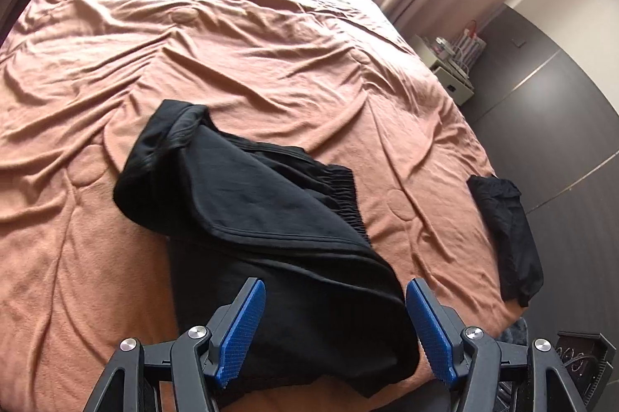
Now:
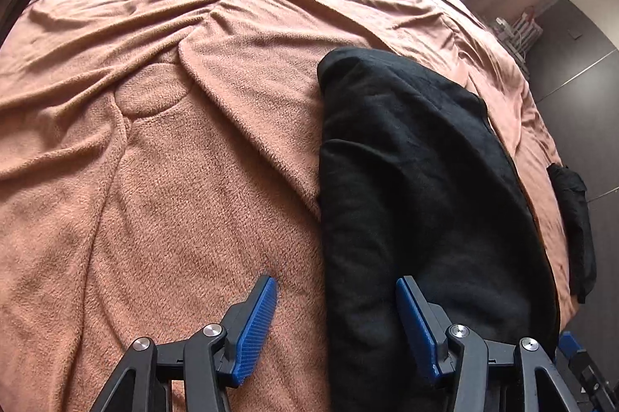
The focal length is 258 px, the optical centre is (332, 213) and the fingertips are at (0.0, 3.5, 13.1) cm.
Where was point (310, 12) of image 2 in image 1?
[205, 79]
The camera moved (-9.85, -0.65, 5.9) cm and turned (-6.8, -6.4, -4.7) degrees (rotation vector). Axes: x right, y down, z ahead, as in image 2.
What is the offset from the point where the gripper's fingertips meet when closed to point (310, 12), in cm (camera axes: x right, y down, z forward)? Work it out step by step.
Match in image 1: (205, 79)
Lens distortion: too large to triangulate
Depth ≈ 21.4 cm
Right of the camera ≈ -2.3 cm
Down from the camera ≈ -21.8 cm
Offset = (right, down, depth) - fingertips = (-2.3, -21.8, 21.4) - (0.0, 3.5, 13.1) = (-2.3, -25.3, 8.3) cm
Between the fingers? no
